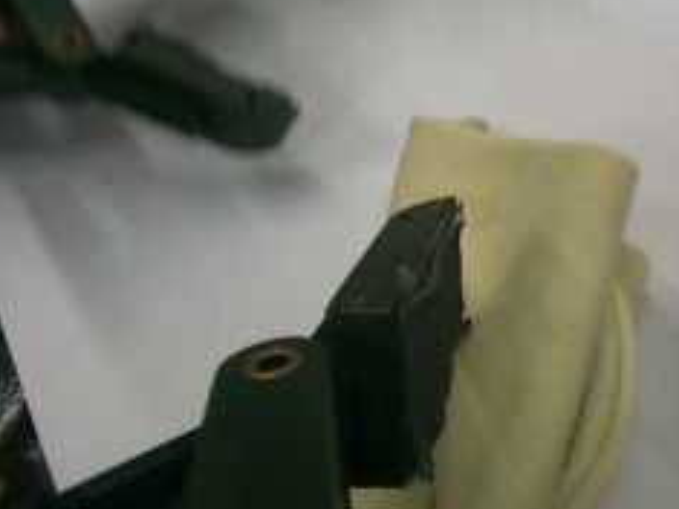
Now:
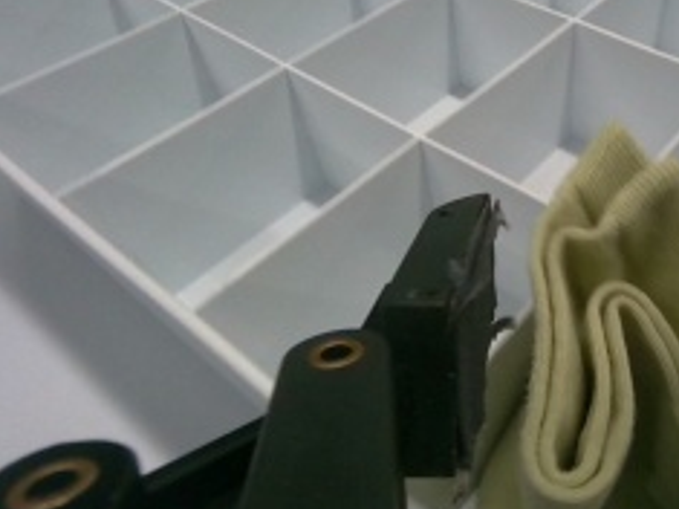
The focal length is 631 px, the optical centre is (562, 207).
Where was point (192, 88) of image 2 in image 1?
out of view
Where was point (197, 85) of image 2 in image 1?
out of view
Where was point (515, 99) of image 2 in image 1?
out of view
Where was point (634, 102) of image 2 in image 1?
out of view
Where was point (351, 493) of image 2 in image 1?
on the gripper
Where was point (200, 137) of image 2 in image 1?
out of view
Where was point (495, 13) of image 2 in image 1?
out of view
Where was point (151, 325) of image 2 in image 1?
out of view
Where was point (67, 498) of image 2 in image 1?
on the gripper
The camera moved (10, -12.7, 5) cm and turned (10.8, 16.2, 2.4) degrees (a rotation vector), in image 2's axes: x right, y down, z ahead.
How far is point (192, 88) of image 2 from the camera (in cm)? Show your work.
Match in image 1: out of view, so can't triangulate
Depth by eye ≈ 24.6 cm
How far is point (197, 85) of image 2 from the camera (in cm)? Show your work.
Match in image 1: out of view, so can't triangulate
Depth by eye ≈ 24.7 cm
